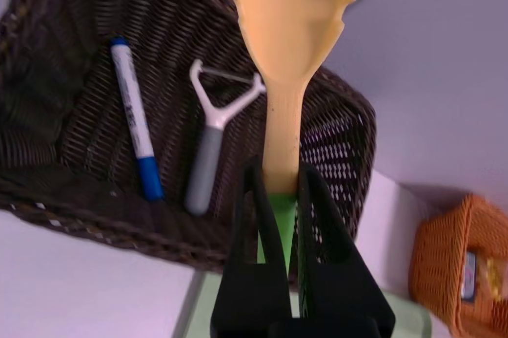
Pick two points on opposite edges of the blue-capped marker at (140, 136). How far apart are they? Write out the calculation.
Actual span: about 15.1 cm
Endpoints: (117, 38), (155, 200)
Span in pixels = sqrt((155 - 117)^2 + (200 - 38)^2) = 166 px
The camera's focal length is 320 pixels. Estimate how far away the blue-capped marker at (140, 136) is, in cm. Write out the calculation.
Distance = focal length * actual span / span in pixels = 320 * 15.1 / 166 = 29.1 cm
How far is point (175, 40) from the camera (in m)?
0.28
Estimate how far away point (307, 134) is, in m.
0.36
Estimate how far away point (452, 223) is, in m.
0.44
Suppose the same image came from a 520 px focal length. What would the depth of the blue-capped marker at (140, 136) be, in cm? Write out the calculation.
Distance = focal length * actual span / span in pixels = 520 * 15.1 / 166 = 47.3 cm
